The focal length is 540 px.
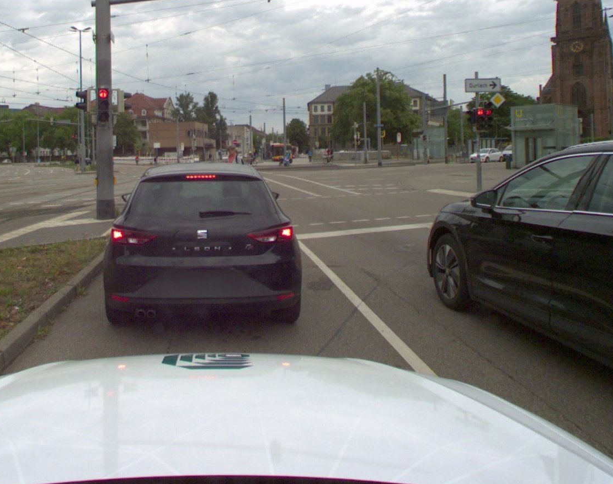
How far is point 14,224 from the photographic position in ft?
38.6

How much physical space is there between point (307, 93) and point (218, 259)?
1306 inches

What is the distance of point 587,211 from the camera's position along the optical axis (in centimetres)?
404

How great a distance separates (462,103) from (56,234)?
48.3 m

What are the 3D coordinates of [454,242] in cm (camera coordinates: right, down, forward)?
(135, -4, 561)

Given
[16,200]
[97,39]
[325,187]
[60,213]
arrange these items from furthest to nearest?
[325,187] → [16,200] → [60,213] → [97,39]

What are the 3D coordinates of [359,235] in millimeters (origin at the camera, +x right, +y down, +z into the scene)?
(872, -158, 10443)

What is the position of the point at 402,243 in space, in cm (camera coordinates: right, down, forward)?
(151, -2, 973)

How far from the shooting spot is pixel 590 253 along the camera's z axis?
388 cm

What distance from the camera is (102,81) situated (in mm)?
11860

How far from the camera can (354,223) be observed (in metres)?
12.4

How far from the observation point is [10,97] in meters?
29.3

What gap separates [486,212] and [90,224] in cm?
921

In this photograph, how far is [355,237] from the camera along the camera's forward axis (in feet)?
34.0

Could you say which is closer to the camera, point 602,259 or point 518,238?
point 602,259

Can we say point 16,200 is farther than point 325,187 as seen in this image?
No

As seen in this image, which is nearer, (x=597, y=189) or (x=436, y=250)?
(x=597, y=189)

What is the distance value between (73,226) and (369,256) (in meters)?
6.53

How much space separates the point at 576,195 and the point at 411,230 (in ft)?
24.3

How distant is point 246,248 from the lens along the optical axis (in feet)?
14.4

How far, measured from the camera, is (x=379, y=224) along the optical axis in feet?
40.8

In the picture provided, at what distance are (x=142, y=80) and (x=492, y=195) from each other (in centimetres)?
2412

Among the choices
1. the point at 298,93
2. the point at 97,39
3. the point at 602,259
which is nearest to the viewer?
the point at 602,259
